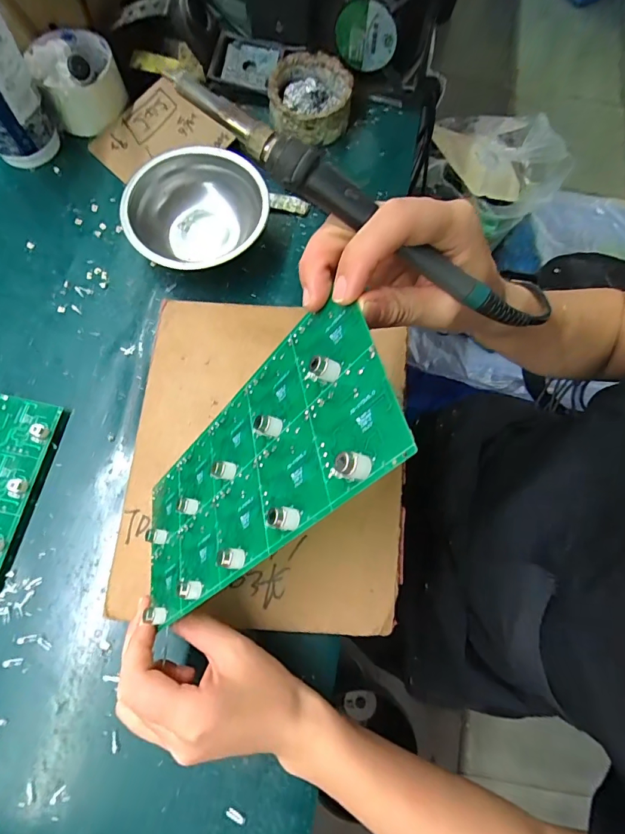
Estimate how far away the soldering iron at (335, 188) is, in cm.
19.7
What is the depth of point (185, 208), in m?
0.369
